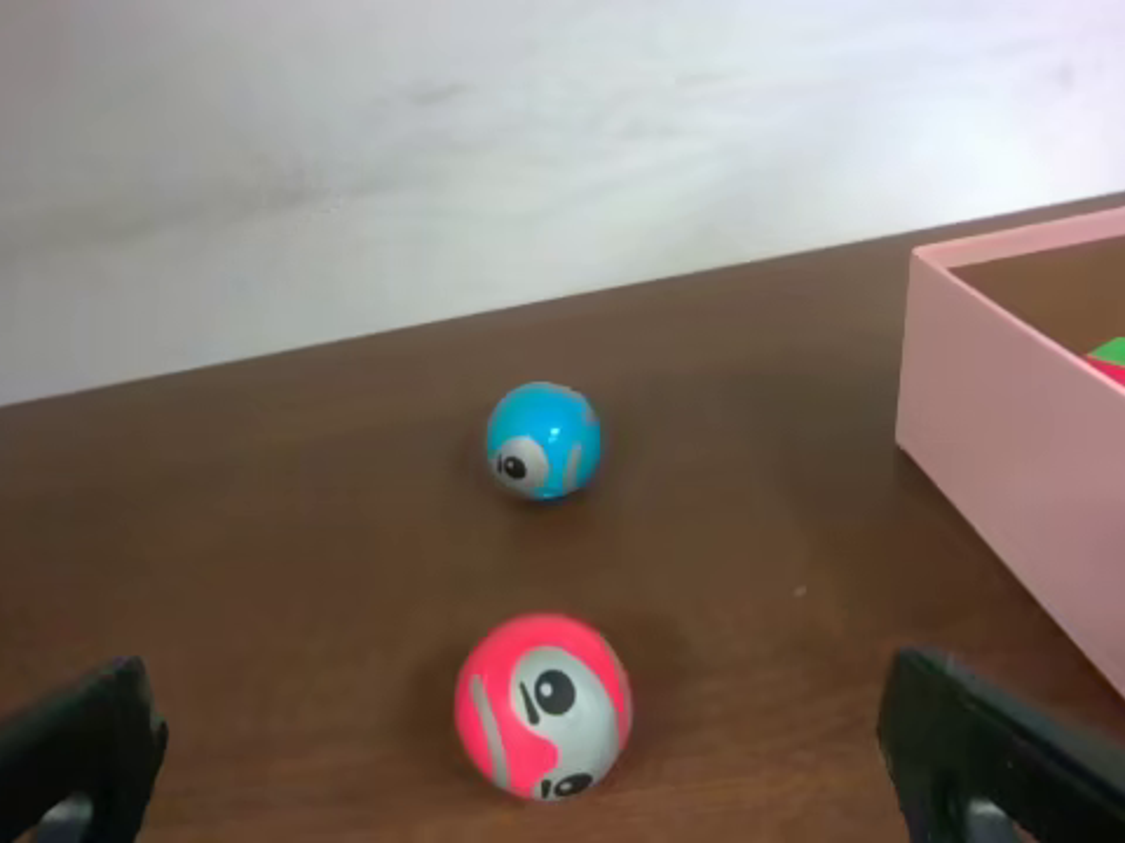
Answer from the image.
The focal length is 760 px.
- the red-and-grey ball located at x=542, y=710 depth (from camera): 8.8 in
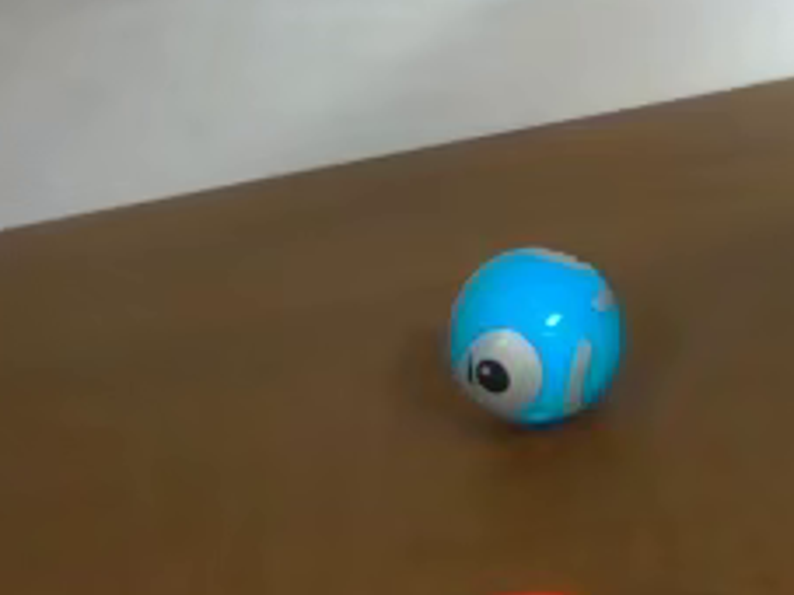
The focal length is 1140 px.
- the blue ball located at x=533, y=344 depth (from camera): 14.4 in
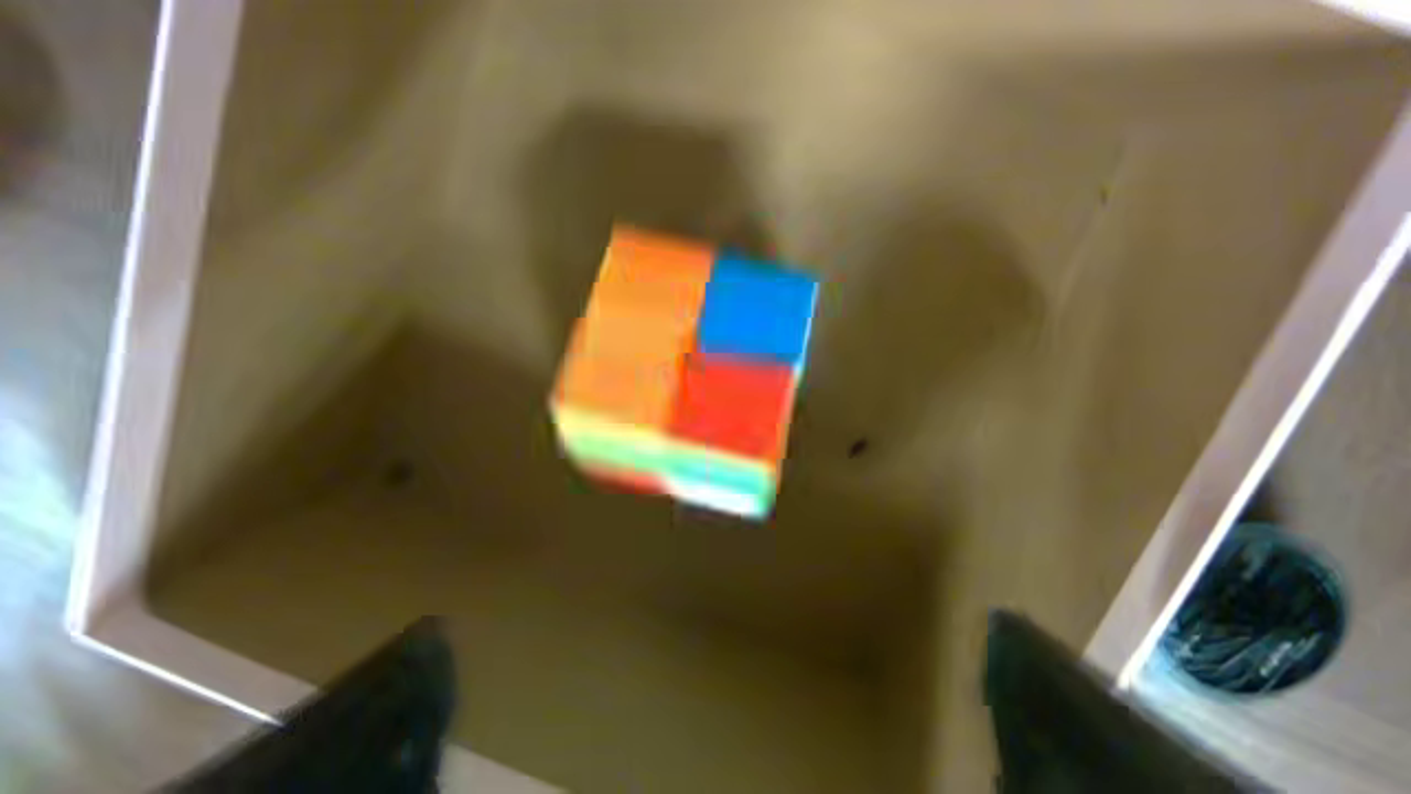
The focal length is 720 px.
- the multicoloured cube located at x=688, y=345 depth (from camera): 6.6 in
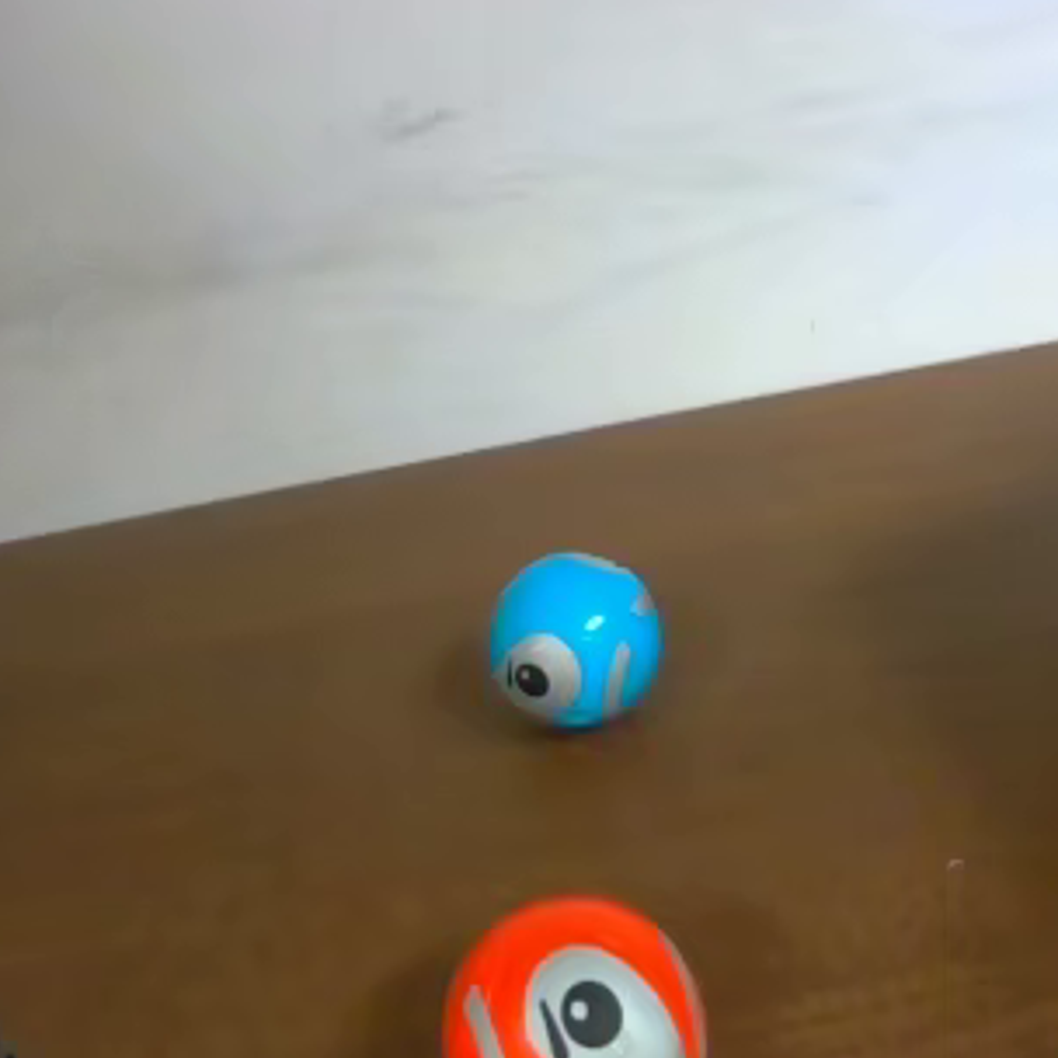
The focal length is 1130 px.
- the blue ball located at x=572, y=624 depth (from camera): 14.4 in
